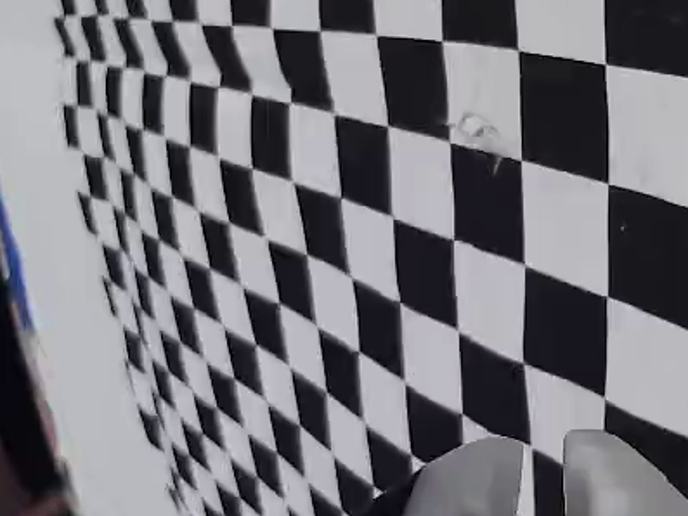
- For the surface at (250, 406) and the surface at (447, 6), how much farther from the camera is the first, in cm?
- About 14.1 cm.
- Out of the surface at (214, 300) and the surface at (591, 82), which is closer in?
- The surface at (591, 82) is the nearer one.
- What distance separates the surface at (399, 274) from the camera, in cm?
- Approximately 20.9 cm.
